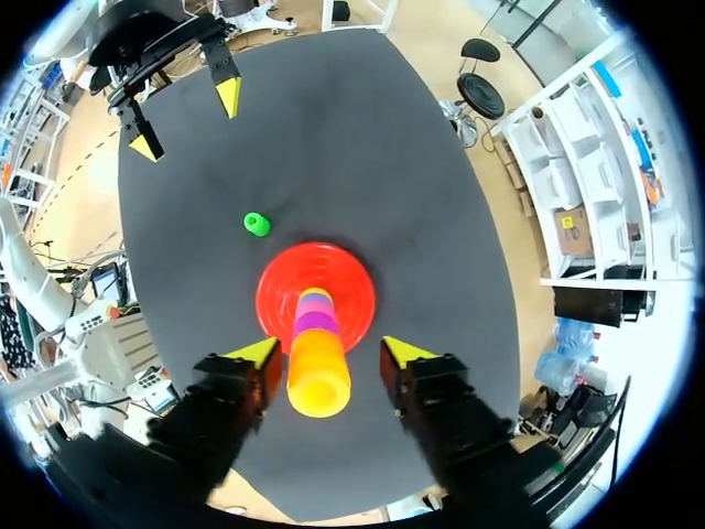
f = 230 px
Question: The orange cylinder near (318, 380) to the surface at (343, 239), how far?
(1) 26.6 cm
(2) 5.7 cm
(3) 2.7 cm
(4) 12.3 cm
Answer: (1) 26.6 cm

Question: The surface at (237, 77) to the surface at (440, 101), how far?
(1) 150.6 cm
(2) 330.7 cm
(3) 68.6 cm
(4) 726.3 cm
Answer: (1) 150.6 cm

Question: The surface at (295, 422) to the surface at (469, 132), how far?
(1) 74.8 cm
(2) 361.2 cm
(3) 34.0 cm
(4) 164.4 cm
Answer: (4) 164.4 cm

